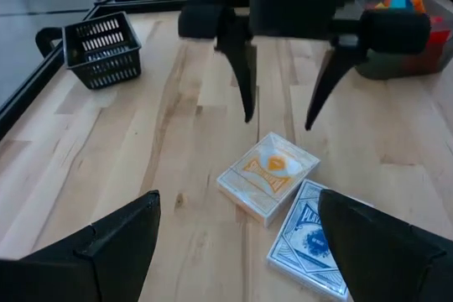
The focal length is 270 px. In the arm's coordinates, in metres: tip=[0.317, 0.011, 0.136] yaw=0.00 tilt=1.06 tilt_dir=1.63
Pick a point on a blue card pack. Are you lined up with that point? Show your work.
Blue card pack: pixel (300, 256)
Spot straight below the gripper: (247, 295)
Error right in the picture: about 0.046 m
Error up in the picture: about 0.025 m
Picture right, in the arm's axes = (cos(yaw), sin(yaw)) = (cos(0.00), sin(0.00)) = (1.000, 0.000)
Picture up, in the arm's axes = (-sin(yaw), cos(yaw)) = (0.000, 1.000)
Move = error right * picture right + error up * picture up = 0.046 * (1.000, 0.000) + 0.025 * (0.000, 1.000) = (0.046, 0.025) m
Target = tip + move = (0.317, 0.011) + (0.046, 0.025) = (0.363, 0.036) m
Length of the move = sqrt(0.046^2 + 0.025^2) = 0.052 m
Lined up (within 0.02 m)? 0.052 >= 0.02, so no
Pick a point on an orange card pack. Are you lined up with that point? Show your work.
Orange card pack: pixel (259, 183)
Spot straight below the gripper: (247, 295)
Error right in the picture: about 0.019 m
Error up in the picture: about 0.098 m
Picture right, in the arm's axes = (cos(yaw), sin(yaw)) = (cos(0.00), sin(0.00)) = (1.000, 0.000)
Picture up, in the arm's axes = (-sin(yaw), cos(yaw)) = (0.000, 1.000)
Move = error right * picture right + error up * picture up = 0.019 * (1.000, 0.000) + 0.098 * (0.000, 1.000) = (0.019, 0.098) m
Target = tip + move = (0.317, 0.011) + (0.019, 0.098) = (0.336, 0.109) m
Length of the move = sqrt(0.019^2 + 0.098^2) = 0.100 m
Lined up (within 0.02 m)? 0.100 >= 0.02, so no
